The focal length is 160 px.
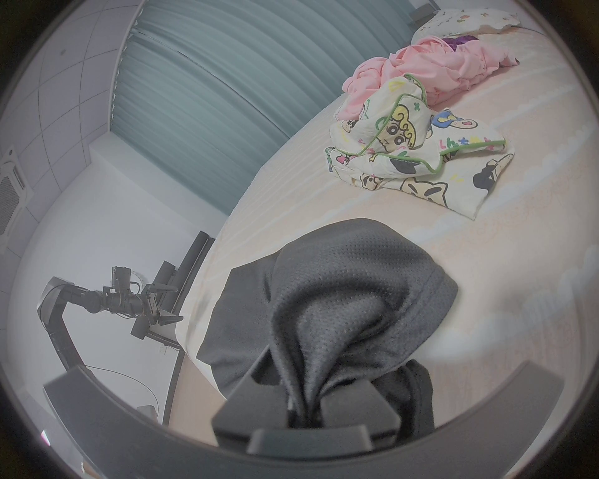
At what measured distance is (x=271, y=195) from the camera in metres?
0.48

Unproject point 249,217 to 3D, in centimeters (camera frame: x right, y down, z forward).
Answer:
(-17.1, -7.8, 54.0)

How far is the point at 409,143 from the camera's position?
11.9cm

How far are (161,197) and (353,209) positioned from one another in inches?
103.63

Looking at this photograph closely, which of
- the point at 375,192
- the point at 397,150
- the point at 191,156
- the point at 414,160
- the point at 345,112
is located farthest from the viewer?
the point at 191,156

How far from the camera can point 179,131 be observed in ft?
4.64

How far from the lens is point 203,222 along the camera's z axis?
2.18 m

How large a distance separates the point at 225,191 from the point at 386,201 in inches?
93.33

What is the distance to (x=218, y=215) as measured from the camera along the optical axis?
238.1 cm

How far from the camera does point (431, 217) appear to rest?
0.333ft

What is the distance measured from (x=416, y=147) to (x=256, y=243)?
1.041ft

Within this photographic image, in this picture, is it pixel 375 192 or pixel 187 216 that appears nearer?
pixel 375 192

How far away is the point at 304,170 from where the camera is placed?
14.93 inches

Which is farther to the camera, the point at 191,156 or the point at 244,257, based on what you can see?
the point at 191,156

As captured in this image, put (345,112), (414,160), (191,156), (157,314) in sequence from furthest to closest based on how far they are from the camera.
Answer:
1. (191,156)
2. (157,314)
3. (345,112)
4. (414,160)

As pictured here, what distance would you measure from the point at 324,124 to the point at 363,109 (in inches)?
21.30

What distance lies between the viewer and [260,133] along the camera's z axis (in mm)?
1438

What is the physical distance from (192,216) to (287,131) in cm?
174.9

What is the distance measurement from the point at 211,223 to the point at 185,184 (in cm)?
74.2

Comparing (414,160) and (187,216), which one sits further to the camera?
(187,216)

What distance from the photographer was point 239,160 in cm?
171.7

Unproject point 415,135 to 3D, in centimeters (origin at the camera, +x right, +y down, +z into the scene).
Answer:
(10.6, -9.5, 11.2)

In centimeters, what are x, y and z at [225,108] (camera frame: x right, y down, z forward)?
(-73.0, -130.8, 123.5)
